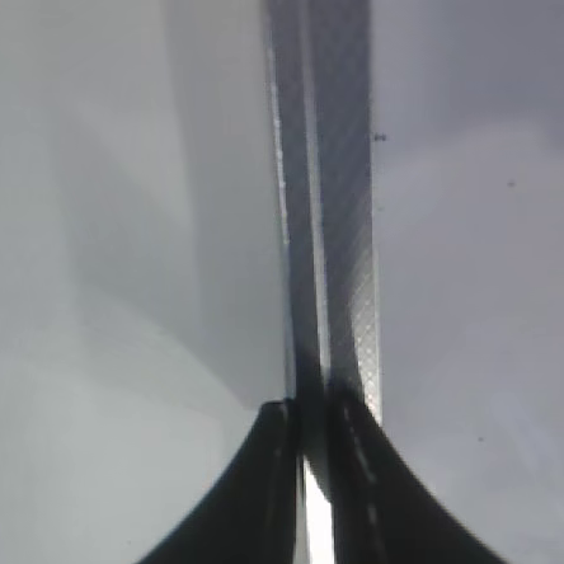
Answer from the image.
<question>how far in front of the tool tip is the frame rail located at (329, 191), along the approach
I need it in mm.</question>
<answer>22 mm</answer>
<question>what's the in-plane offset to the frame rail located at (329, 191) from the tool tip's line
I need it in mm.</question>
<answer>Right: 3 mm / up: 45 mm</answer>
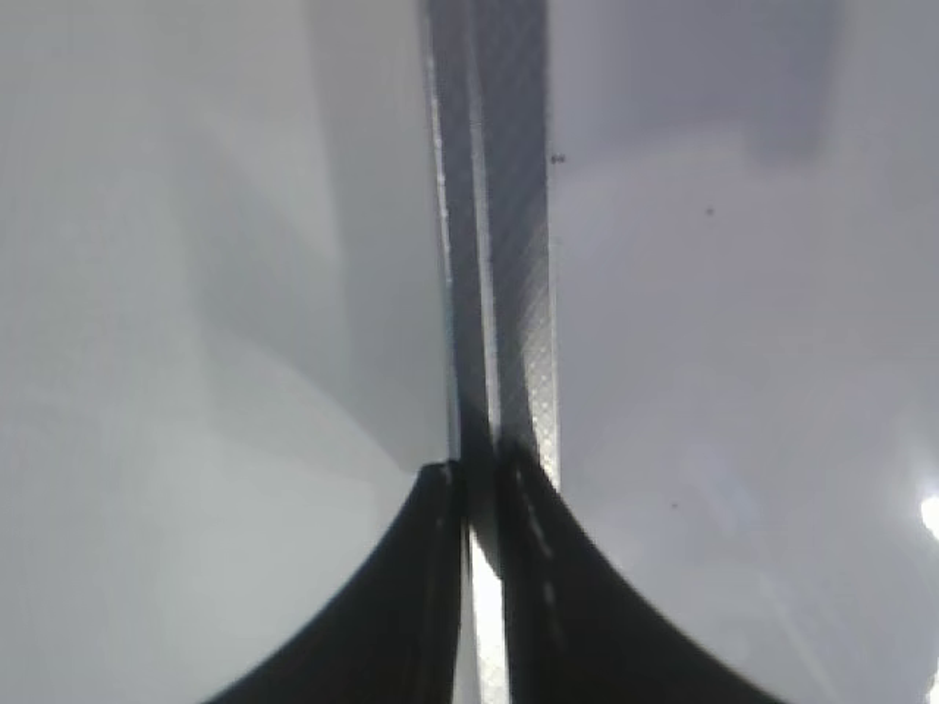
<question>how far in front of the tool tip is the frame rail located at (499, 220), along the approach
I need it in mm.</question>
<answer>19 mm</answer>
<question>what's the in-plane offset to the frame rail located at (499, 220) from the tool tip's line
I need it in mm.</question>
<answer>Right: 3 mm / up: 46 mm</answer>
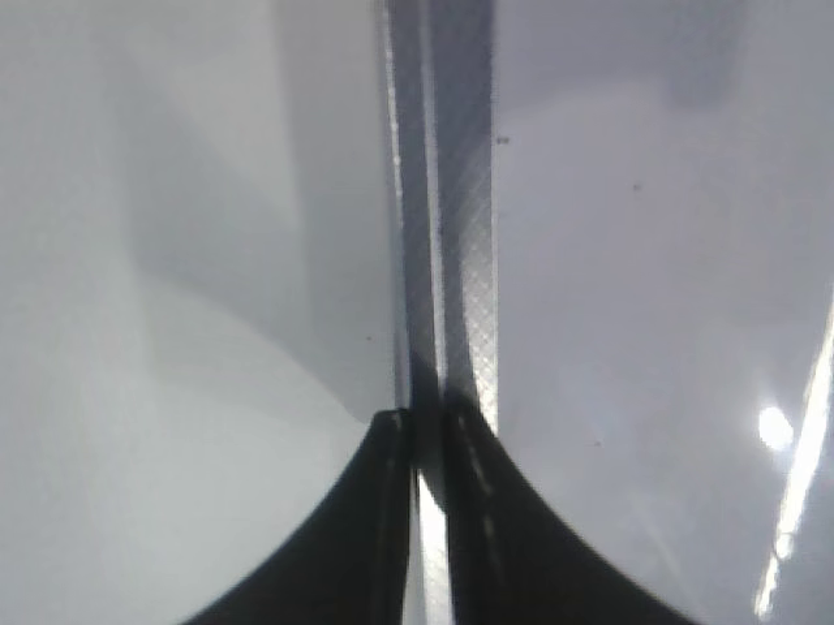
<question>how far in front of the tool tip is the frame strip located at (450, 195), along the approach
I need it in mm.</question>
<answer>24 mm</answer>
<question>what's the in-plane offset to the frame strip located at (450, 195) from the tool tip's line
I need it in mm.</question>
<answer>Right: 4 mm / up: 45 mm</answer>
